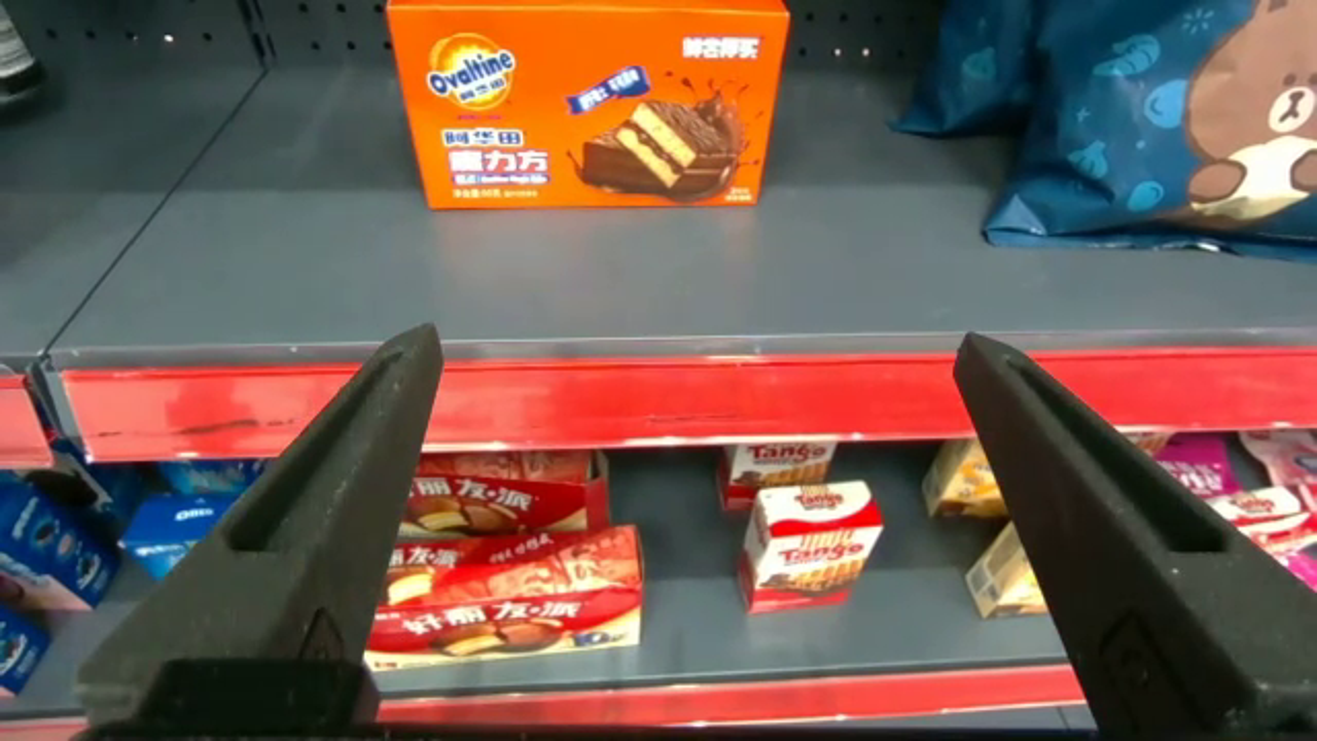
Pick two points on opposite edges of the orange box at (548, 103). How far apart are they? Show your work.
True span ≈ 16.4 cm
Edge pixels: (406, 103), (772, 103)
Apparent span = 772 - 406 = 366 px
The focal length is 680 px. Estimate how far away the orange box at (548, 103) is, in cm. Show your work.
Distance = focal length * true span / apparent span = 680 * 16.4 / 366 = 30.5 cm
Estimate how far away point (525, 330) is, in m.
0.280
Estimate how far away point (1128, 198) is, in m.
0.312
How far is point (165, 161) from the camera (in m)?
0.362
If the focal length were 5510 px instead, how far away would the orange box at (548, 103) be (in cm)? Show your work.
Distance = focal length * true span / apparent span = 5510 * 16.4 / 366 = 246.9 cm
